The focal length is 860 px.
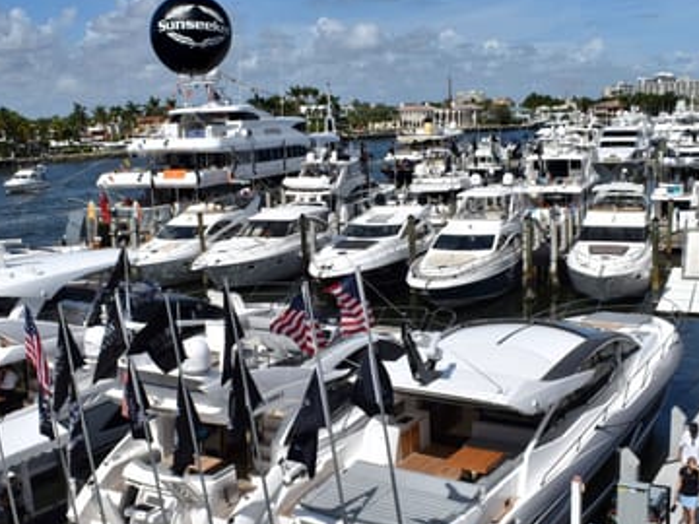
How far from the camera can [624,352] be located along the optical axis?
1434 cm

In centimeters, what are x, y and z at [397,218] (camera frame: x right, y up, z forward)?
(173, 160, 3131)

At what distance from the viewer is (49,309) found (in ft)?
57.0

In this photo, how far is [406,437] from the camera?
12072 millimetres

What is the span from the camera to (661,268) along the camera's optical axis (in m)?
32.7

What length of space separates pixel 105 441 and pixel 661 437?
34.1 ft

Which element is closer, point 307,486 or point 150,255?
point 307,486

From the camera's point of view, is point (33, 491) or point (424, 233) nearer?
point (33, 491)

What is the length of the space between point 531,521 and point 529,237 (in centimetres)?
2059

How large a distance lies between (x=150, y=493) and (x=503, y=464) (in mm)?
4813

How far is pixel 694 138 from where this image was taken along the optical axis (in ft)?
201

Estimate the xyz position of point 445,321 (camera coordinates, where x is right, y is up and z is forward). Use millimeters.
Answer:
(3001, -1851, 26926)

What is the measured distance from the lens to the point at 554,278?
31229 millimetres

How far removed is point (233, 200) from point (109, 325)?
2766 centimetres

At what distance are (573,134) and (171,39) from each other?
31.0 m

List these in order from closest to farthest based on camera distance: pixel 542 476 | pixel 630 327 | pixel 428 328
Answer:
pixel 542 476
pixel 630 327
pixel 428 328

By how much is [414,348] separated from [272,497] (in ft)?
8.80

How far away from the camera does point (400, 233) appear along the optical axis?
30.8m

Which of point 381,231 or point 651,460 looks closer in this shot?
point 651,460

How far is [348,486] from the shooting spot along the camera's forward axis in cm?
1069

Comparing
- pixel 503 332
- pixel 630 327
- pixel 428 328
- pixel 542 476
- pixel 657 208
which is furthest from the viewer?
pixel 657 208

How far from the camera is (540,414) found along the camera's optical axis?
12.0 metres

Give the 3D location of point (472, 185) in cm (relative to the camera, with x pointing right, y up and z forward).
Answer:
(566, 353, 3948)
